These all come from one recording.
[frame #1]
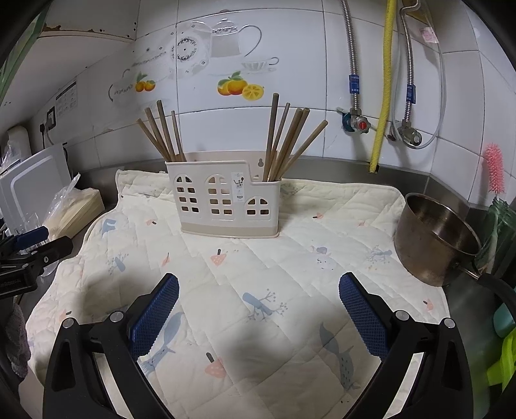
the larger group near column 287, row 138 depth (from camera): 23.4 cm.
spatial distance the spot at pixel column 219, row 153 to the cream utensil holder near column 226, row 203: 9.5 cm.
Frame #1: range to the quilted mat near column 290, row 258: 30.8 cm.
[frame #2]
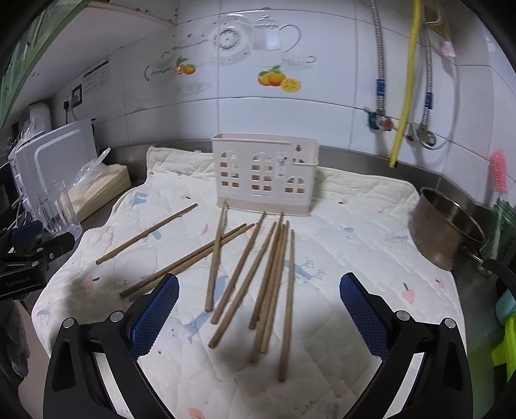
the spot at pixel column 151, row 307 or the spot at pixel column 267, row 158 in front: The spot at pixel column 151, row 307.
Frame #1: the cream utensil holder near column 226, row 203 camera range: 32.6 cm.
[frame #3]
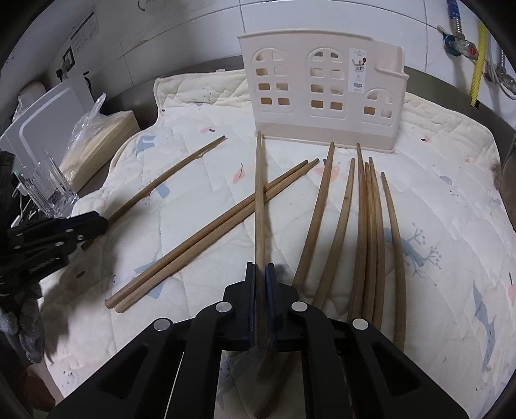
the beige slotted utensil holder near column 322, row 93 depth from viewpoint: 17.6 cm.
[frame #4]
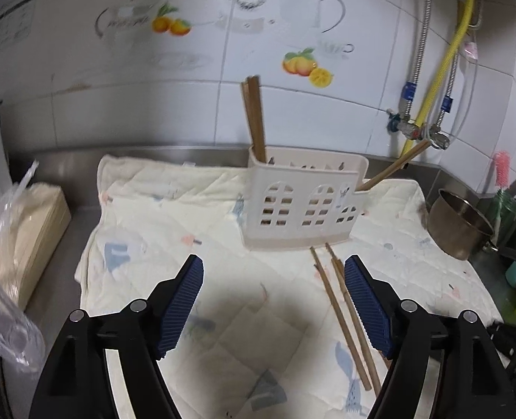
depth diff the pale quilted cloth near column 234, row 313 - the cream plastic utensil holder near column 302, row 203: -5.4 cm.
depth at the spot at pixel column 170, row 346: 7.0 cm.
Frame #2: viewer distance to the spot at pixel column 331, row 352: 16.3 cm.
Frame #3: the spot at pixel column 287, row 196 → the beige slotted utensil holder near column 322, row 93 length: 12.5 cm.
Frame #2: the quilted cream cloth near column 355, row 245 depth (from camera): 30.9 cm.
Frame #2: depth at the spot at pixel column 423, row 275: 23.8 cm.
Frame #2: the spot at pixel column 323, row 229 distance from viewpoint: 34.6 cm.
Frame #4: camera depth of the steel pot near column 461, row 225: 34.1 cm.
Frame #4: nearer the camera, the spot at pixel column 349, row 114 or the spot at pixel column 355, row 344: The spot at pixel column 355, row 344.
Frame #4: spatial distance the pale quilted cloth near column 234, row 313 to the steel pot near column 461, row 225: 45.7 cm.
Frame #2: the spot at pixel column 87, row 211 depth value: 37.2 cm.
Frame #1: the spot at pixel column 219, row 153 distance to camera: 34.7 cm.
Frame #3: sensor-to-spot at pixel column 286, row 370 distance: 8.7 cm.
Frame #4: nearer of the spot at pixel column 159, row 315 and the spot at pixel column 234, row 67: The spot at pixel column 159, row 315.
